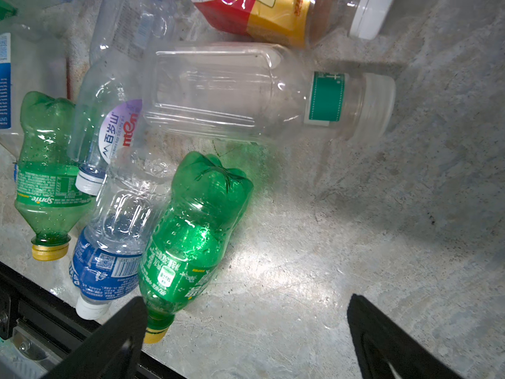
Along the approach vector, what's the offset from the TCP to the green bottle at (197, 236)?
It's 58 millimetres.
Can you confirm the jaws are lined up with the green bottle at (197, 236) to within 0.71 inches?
No.
